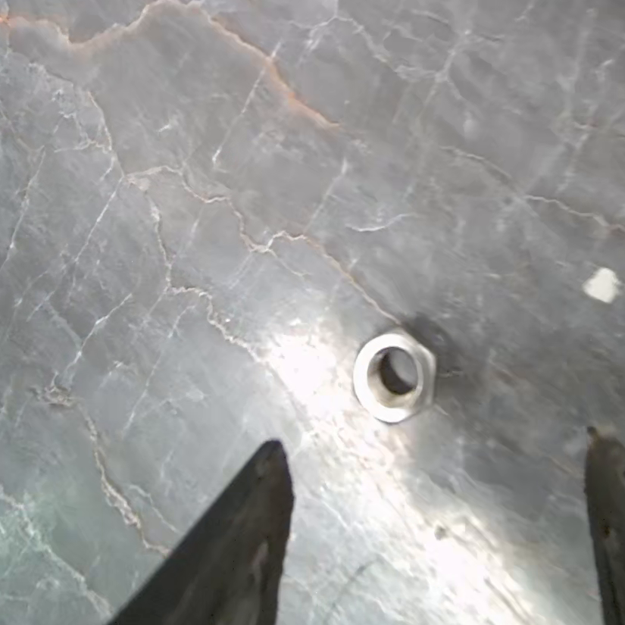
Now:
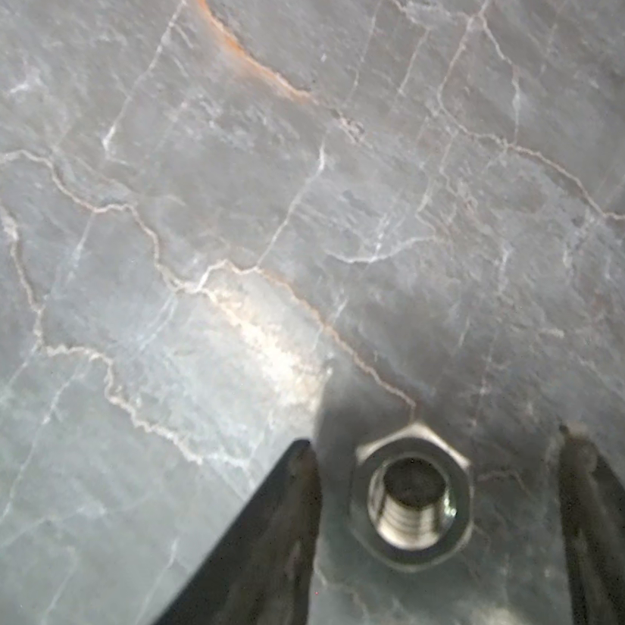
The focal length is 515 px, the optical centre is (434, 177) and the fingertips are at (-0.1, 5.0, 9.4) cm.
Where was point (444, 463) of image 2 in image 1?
[417, 360]
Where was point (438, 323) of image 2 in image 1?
[417, 270]
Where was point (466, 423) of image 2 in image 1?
[435, 337]
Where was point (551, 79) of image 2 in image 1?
[490, 110]
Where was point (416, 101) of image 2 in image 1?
[403, 127]
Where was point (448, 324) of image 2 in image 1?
[423, 271]
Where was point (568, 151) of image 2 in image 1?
[501, 155]
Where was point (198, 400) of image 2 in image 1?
[263, 322]
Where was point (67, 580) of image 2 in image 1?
[178, 442]
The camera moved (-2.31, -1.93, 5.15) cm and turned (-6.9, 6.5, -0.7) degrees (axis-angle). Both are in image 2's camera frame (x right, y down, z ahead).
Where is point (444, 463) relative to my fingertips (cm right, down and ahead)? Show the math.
Same point in image 1: (417, 360)
Lens distortion: small
Corrected for the turn = (417, 360) rotated by (6.9, -6.5, 0.7) degrees = (358, 294)
Shift in y = 294 - 463 = -169 px
Pixels from centre = 294 - 177 = 117 px
Depth = (focal length * move down - pixels from centre * move ahead) / shift = (515 * (-1.93) - 117 * 5.15) / (-169) = (-993.95 - 602.55) / (-169) = -1596.5 / (-169) = 9.4 cm
Right of the camera ≈ 0.2 cm
Down from the camera ≈ 4.9 cm
Offset = (right, down, depth) - fingertips = (0.2, 4.9, 9.4) - (-0.1, 5.0, 9.4) = (0.3, -0.1, 0.0) cm
Between the fingers? yes
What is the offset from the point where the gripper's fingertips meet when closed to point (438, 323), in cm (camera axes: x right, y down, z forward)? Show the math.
Same point in image 1: (417, 270)
Lens distortion: small
Corrected for the turn = (417, 270) rotated by (6.9, -6.5, 0.7) degrees = (358, 207)
Shift in y = 207 - 323 = -116 px
Pixels from centre = 207 - 177 = 30 px
Depth = (focal length * move down - pixels from centre * move ahead) / shift = (515 * (-1.93) - 30 * 5.15) / (-116) = (-993.95 - 154.5) / (-116) = -1148.45 / (-116) = 9.9 cm
Right of the camera ≈ 0.1 cm
Down from the camera ≈ 2.6 cm
Offset = (right, down, depth) - fingertips = (0.1, 2.6, 9.9) - (-0.1, 5.0, 9.4) = (0.2, -2.4, 0.5) cm
Between the fingers? no
